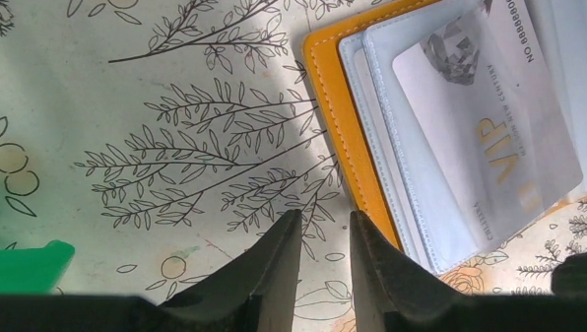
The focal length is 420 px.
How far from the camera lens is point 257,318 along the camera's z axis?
0.07 meters

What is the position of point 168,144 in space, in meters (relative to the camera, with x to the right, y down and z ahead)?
(-0.039, -0.007, 0.138)

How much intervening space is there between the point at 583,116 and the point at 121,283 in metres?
0.18

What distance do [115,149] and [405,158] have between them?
0.09 meters

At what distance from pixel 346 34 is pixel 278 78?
0.03m

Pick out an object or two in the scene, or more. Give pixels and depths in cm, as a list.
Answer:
- whitish-grey credit card (489, 120): 14.5 cm

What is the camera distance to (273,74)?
0.14m

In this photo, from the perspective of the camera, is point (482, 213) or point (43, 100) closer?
point (43, 100)

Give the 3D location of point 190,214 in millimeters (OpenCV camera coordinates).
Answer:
(-34, 16, 144)

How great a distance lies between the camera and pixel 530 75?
145 millimetres

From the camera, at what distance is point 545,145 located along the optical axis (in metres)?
0.15

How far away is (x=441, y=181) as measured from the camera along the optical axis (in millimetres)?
146

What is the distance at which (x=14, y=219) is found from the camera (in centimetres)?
13.4

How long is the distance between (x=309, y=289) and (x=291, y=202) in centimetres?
3.5

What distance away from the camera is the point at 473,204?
0.15 m

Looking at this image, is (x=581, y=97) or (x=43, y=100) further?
(x=581, y=97)

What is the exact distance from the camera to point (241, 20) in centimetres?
13.3

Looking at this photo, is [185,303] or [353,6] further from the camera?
[353,6]
